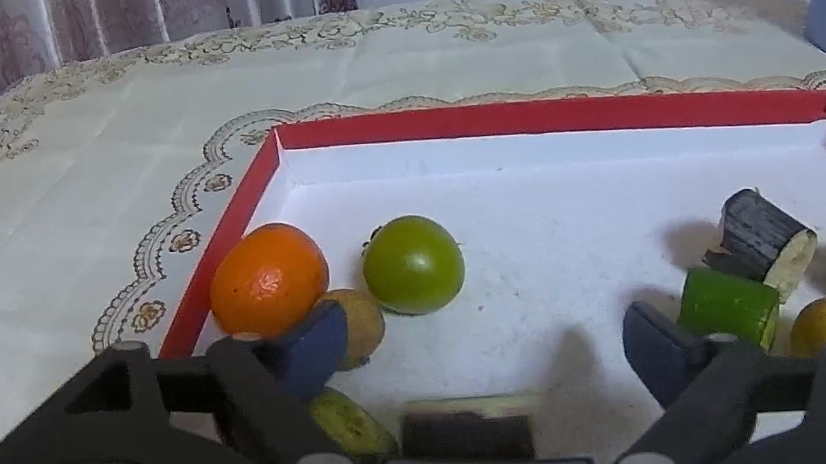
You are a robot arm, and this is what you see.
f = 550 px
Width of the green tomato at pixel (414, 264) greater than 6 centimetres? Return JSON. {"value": false}
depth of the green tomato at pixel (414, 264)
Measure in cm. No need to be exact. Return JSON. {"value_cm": 18}
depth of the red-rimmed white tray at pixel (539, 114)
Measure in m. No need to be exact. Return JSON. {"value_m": 0.27}
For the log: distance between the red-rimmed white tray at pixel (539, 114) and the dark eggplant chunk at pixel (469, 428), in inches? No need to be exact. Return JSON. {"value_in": 7}
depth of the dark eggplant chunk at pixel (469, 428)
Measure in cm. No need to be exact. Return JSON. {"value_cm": 12}
